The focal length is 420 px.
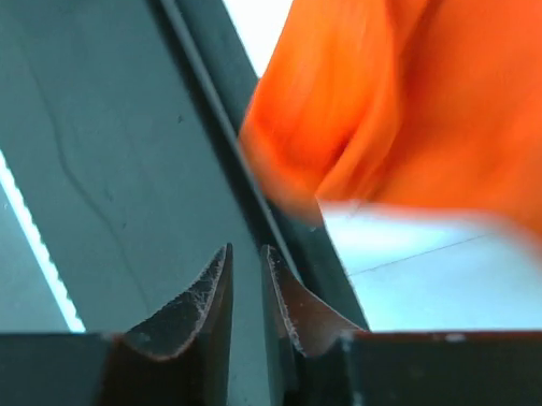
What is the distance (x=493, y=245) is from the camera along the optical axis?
0.14 m

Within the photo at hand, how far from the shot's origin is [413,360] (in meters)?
0.03

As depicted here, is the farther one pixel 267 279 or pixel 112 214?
pixel 112 214

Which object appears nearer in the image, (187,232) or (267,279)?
(267,279)

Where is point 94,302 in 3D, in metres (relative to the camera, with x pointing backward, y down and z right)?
(-0.207, 0.050, -0.089)

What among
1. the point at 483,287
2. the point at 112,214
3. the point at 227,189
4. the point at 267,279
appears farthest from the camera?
the point at 112,214

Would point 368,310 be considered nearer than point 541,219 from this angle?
No

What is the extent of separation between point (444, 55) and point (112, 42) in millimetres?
128

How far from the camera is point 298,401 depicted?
0.175 ft

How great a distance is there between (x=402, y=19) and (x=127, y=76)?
0.360 ft

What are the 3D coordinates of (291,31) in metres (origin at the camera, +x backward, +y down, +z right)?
(-0.136, -0.056, 0.007)

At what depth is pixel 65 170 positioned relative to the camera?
0.20 metres

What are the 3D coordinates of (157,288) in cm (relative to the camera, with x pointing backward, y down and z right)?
(-18.9, 3.9, -5.2)

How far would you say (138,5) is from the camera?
0.16 metres

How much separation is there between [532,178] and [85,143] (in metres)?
0.17

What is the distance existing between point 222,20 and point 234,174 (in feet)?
0.19

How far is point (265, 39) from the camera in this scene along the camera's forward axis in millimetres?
147

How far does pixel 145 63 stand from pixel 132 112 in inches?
0.82

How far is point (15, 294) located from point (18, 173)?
0.07 meters

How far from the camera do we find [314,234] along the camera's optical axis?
0.16 m

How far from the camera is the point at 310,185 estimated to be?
0.472 feet

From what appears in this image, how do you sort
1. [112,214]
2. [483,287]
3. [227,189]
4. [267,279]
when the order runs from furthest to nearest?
[112,214] → [227,189] → [483,287] → [267,279]

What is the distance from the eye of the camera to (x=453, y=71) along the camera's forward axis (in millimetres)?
127
